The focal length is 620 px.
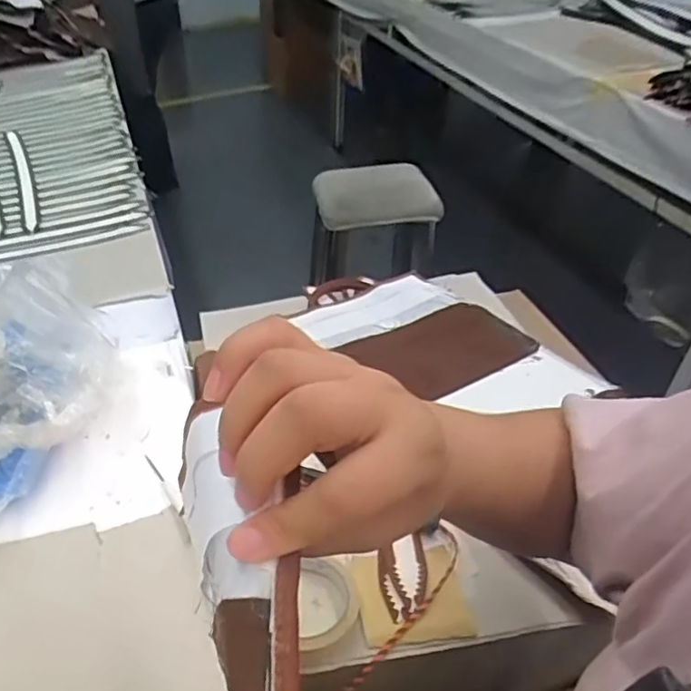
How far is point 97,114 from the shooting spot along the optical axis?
1.486 metres

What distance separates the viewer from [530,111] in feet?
5.740

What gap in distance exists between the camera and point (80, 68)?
182.2 cm

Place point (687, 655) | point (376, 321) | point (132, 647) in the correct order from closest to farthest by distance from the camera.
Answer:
point (687, 655) < point (132, 647) < point (376, 321)

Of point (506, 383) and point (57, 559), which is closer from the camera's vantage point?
point (57, 559)

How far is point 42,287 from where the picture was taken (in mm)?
576

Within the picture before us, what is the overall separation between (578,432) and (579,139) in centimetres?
137.0

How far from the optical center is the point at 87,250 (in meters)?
0.947

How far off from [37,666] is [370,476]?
0.378 metres

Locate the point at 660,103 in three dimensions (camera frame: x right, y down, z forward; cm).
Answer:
(58.3, -43.2, 142.3)

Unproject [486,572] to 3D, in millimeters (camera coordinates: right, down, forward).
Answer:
(116, 195, 513)

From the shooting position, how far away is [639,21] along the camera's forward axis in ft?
6.002

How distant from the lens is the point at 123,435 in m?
0.614

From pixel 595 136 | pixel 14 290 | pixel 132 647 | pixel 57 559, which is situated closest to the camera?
pixel 132 647

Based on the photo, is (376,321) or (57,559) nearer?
(57,559)

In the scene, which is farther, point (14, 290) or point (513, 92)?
point (513, 92)

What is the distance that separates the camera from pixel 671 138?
4.419ft

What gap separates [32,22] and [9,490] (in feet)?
5.967

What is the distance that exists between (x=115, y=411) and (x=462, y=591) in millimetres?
398

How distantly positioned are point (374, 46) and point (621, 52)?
50.90 inches

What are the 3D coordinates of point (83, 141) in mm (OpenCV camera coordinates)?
(-574, -424, 1369)

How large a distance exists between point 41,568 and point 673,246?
1.337 metres

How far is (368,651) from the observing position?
456 mm
